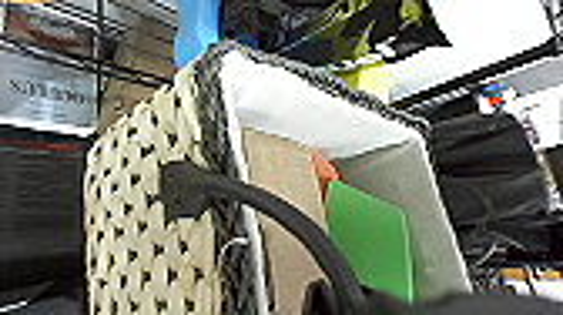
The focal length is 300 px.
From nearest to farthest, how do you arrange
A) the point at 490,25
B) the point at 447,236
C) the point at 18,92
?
the point at 447,236
the point at 18,92
the point at 490,25

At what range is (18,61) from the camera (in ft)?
1.810

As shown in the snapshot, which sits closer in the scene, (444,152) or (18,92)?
(18,92)

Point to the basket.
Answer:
(169, 242)

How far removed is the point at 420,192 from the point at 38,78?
701 mm

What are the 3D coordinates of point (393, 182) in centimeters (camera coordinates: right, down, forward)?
(17.0, 2.5, 44.0)

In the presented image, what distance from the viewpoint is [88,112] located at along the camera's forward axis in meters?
0.615

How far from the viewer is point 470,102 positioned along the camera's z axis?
59.57 inches

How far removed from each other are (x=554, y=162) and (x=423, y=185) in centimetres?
177.5

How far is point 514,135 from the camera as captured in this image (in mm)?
1099

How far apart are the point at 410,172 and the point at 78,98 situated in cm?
63.8

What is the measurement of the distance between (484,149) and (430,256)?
0.973 m

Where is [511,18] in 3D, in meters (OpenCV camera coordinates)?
(0.811, -0.512, 1.036)

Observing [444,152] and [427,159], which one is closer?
[427,159]

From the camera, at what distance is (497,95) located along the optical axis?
148.4 cm

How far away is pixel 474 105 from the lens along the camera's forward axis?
1.502 m

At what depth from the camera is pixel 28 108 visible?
538 mm

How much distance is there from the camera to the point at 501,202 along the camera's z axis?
3.553 feet
